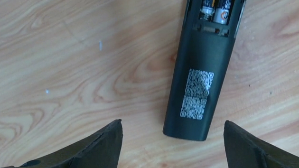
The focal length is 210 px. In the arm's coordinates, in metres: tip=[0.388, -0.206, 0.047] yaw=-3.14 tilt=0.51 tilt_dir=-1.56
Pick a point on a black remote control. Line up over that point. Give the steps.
Black remote control: at (197, 83)
Where the gripper would land: (173, 112)
Offset right in the picture ≈ 0.018 m
Offset up in the picture ≈ 0.026 m
Picture right, in the arm's axes = (cos(yaw), sin(yaw)) = (cos(-3.14), sin(-3.14)) = (-1.000, -0.002)
Picture up, in the arm's axes = (-sin(yaw), cos(yaw)) = (0.002, -1.000)
Move = offset right * picture right + offset up * picture up = 0.018 * (-1.000, -0.002) + 0.026 * (0.002, -1.000) = (-0.018, -0.026) m
Goal = tip + move = (0.388, -0.206) + (-0.018, -0.026) = (0.370, -0.232) m
Distance to move = sqrt((-0.018)^2 + (-0.026)^2) = 0.032 m
Lined up before moving (within 0.02 m)? 0.032 >= 0.02, so no
